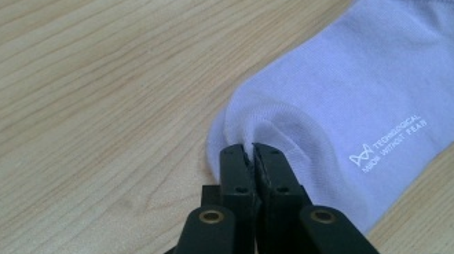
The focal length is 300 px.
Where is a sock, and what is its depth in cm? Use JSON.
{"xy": [362, 103], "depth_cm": 14.0}
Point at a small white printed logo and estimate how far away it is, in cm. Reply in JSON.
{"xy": [359, 157], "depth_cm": 12.4}
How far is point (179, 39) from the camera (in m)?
0.154
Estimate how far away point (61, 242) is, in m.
0.116
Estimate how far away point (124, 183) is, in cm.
12.6
